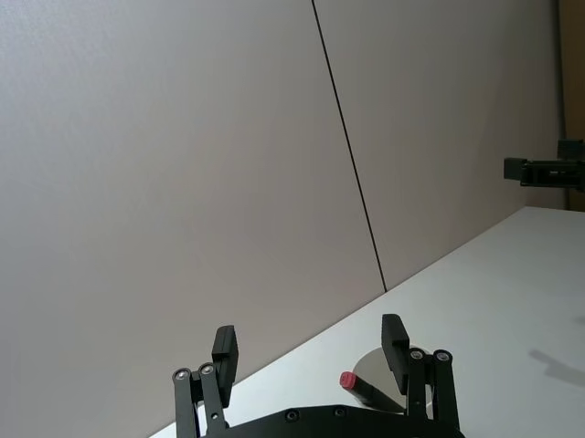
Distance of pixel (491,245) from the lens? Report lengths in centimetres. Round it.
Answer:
69 centimetres
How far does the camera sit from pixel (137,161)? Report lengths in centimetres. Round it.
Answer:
44 centimetres
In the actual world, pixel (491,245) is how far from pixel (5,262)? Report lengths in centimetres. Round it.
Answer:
76 centimetres
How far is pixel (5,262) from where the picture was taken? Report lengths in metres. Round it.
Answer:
0.39 metres
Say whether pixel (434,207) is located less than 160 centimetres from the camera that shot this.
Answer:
Yes
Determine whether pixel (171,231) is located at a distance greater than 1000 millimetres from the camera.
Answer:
No
